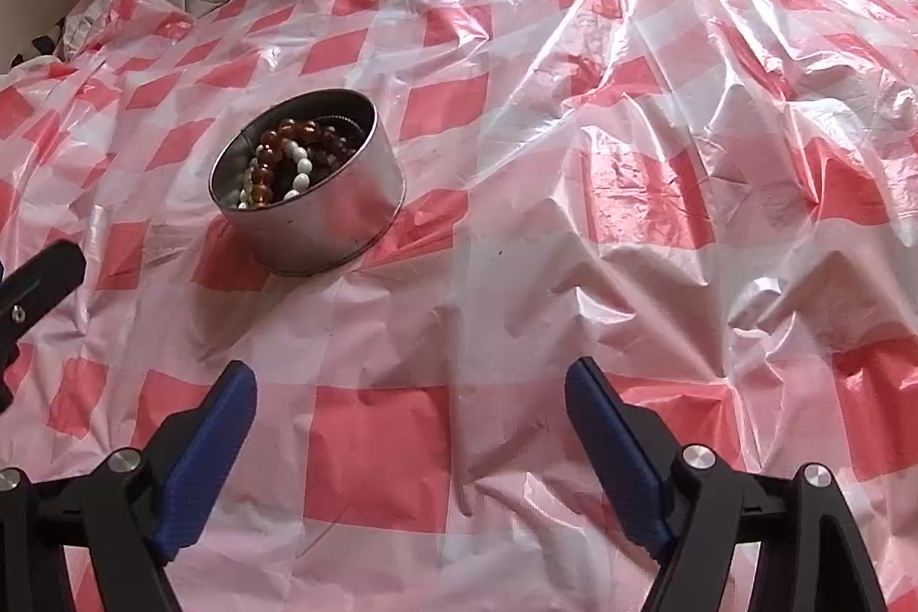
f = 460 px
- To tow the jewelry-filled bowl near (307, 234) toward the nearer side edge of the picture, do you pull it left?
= yes
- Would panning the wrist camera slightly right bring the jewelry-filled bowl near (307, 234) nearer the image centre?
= no
